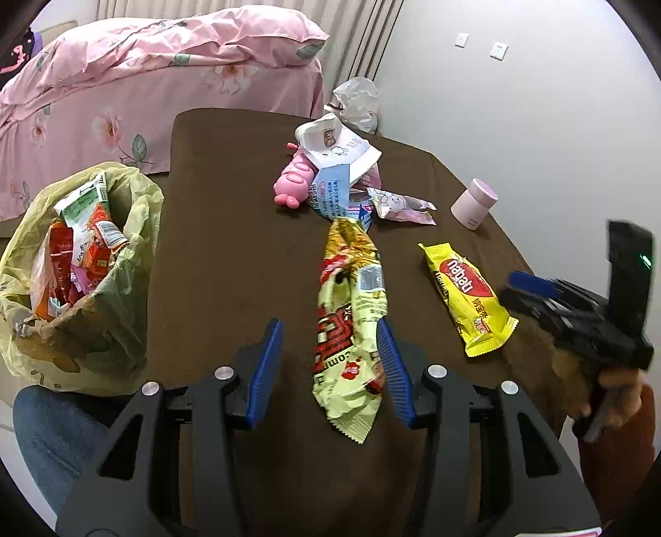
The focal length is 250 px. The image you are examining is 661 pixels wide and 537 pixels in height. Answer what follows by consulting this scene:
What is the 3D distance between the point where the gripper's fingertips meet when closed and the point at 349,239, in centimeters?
7.1

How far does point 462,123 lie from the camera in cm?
92.5

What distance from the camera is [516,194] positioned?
0.703 m

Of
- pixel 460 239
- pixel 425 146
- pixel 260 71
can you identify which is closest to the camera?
pixel 460 239

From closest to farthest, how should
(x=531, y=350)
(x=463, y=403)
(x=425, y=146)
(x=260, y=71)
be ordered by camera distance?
1. (x=463, y=403)
2. (x=531, y=350)
3. (x=260, y=71)
4. (x=425, y=146)

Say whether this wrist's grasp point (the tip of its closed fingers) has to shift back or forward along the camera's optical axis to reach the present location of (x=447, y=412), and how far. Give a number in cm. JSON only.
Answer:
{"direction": "back", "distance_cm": 7.4}

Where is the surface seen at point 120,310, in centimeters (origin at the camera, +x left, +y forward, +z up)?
(16.3, 14.8, -3.6)

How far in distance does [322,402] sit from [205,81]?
541 millimetres

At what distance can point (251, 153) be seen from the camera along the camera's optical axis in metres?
0.266

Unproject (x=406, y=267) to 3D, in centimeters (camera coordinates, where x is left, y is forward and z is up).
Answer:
(-7.3, 22.9, -0.3)

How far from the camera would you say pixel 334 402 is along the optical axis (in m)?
0.115

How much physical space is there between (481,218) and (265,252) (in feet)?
1.059

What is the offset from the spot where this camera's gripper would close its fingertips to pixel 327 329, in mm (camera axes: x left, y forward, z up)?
(0, 8, -2)

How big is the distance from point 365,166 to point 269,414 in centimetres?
23.9

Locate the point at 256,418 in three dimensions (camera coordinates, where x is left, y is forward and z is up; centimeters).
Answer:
(2.2, 6.5, -4.7)

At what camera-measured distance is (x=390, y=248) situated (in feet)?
0.783

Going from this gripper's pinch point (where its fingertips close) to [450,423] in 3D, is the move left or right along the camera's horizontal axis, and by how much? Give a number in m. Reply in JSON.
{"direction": "right", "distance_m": 0.033}

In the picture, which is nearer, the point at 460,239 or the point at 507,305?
the point at 507,305

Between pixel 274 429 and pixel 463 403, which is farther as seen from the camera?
pixel 274 429

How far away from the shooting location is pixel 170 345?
11.5cm

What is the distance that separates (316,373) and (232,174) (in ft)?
0.652

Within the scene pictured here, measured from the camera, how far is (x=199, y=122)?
288 mm

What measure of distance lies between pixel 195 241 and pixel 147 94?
459mm

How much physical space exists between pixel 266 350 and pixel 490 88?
3.996ft

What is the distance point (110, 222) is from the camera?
6.47 inches

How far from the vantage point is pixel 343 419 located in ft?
0.376
